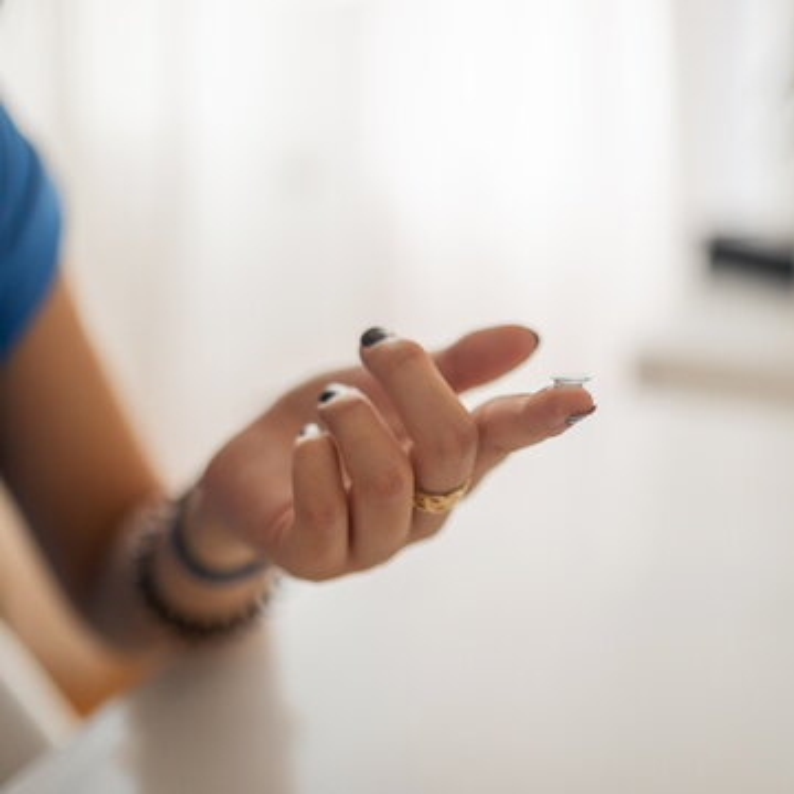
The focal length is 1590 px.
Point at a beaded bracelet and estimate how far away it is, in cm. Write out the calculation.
Location: (157, 601)
Endpoints: (142, 514), (228, 636)
Span in the image = sqrt((228 - 142)**2 + (636 - 514)**2) = 149 px
True span ~ 6.1 cm
Distance = focal length * true span / span in the image = 1590 * 6.1 / 149 = 65.1 cm
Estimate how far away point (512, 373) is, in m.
0.483
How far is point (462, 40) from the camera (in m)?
1.156
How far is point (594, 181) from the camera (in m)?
1.446
